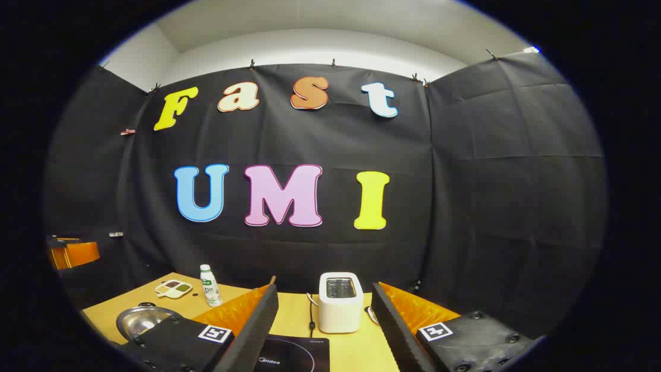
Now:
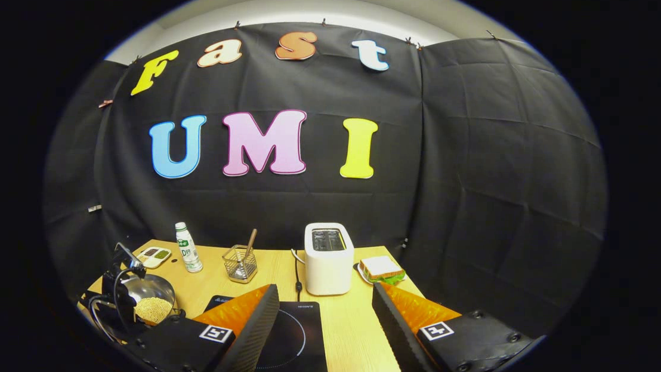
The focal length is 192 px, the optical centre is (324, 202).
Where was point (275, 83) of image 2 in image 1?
[292, 135]
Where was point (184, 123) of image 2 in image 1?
[207, 170]
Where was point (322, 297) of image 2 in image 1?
[333, 334]
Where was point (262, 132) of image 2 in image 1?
[281, 186]
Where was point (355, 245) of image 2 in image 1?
[366, 290]
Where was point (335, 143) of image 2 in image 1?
[349, 196]
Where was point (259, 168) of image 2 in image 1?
[278, 220]
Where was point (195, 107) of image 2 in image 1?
[218, 155]
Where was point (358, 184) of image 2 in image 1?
[372, 235]
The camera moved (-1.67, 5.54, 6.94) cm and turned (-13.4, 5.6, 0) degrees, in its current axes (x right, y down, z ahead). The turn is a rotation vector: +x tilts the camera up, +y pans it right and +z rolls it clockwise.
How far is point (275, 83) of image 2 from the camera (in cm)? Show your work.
Match in image 1: (292, 135)
Lens distortion: too large to triangulate
Depth ≈ 71.0 cm
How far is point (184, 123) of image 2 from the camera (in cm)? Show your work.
Match in image 1: (207, 170)
Lens distortion: too large to triangulate
Depth ≈ 65.5 cm
